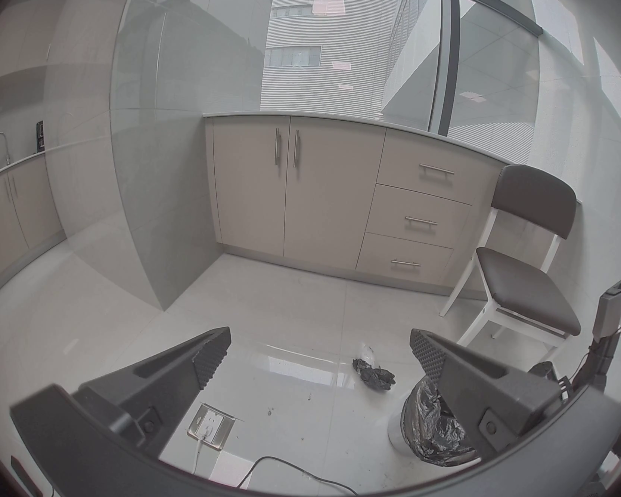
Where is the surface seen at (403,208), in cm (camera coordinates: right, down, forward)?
(39.2, -16.7, 75.4)

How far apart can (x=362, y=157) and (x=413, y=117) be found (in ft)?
2.278

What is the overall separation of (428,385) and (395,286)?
0.717 meters

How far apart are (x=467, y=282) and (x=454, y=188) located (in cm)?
54.9

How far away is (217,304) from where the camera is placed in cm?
82.8

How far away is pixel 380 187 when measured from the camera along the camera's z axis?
73.2cm

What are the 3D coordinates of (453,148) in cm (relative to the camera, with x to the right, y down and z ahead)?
(55.3, -38.2, 57.9)

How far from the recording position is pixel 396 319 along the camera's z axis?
84.5 cm

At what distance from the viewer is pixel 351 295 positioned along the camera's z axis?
0.968 meters

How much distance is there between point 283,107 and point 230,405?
1.550 m

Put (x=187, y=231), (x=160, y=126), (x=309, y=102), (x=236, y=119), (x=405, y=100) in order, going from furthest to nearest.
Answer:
(x=309, y=102), (x=405, y=100), (x=187, y=231), (x=236, y=119), (x=160, y=126)

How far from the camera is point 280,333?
0.747 metres

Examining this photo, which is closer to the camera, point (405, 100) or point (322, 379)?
point (322, 379)

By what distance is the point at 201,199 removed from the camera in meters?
0.863

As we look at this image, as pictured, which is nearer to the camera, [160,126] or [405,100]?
[160,126]

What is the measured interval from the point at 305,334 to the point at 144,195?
80.5cm

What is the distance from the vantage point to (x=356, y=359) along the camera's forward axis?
67.4 cm

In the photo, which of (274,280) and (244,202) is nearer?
(244,202)

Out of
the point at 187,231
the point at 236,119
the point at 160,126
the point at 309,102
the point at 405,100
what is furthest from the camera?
the point at 309,102

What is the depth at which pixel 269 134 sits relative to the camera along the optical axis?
70.9 cm

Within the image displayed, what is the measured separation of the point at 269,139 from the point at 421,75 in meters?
1.030

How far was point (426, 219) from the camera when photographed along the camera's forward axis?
753 millimetres

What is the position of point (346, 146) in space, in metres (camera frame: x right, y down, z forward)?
(0.137, -0.392, 0.681)
